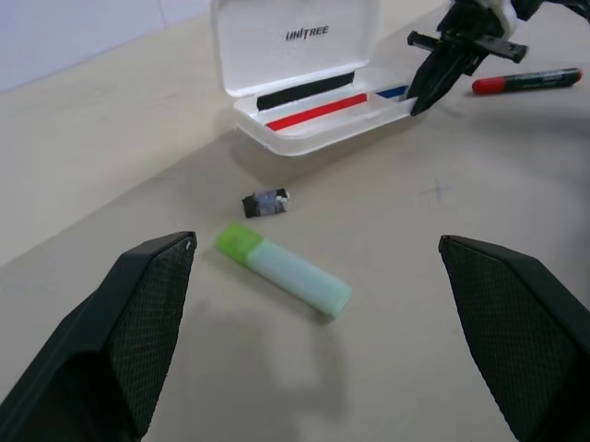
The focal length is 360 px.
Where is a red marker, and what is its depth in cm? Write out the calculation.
Pixel: (525, 82)
Endpoints: (472, 88), (581, 76)
Span in the image = √((581 - 472)² + (88 - 76)²) = 110 px
Actual span ≈ 12.1 cm
Distance = focal length · actual span / span in the image = 360 · 12.1 / 110 = 39.6 cm
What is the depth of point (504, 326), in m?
0.073
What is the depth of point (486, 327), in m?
0.080
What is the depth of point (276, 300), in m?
0.227
